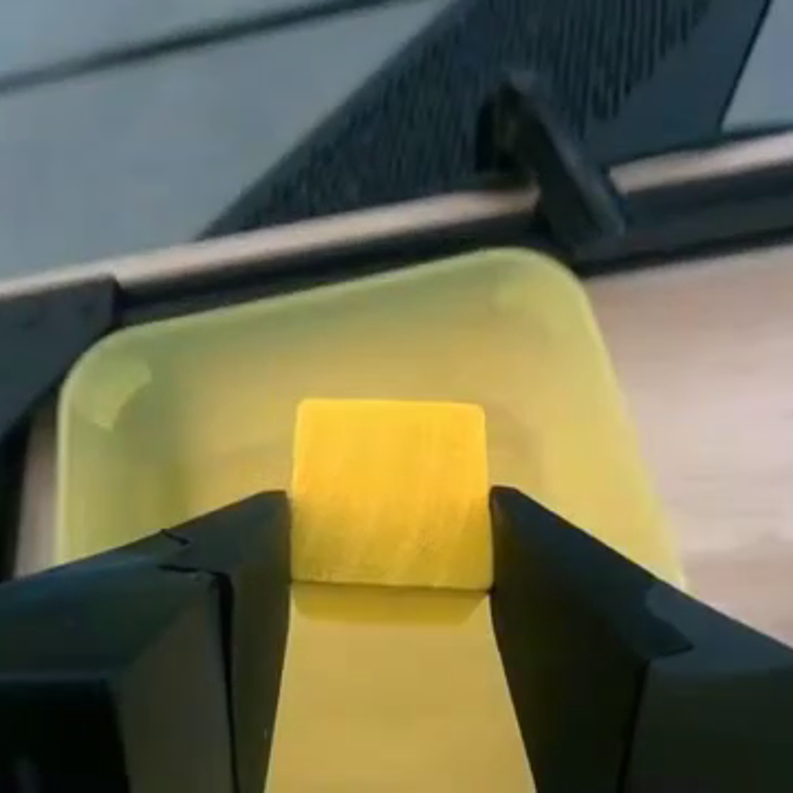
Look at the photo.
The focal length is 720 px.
Operator: Depth comparison between the matte yellow cube and the translucent yellow bin: which is farther?
Robot: the translucent yellow bin
Operator: Can I get the width of the matte yellow cube in inches? Round it.
Robot: approx. 1 inch
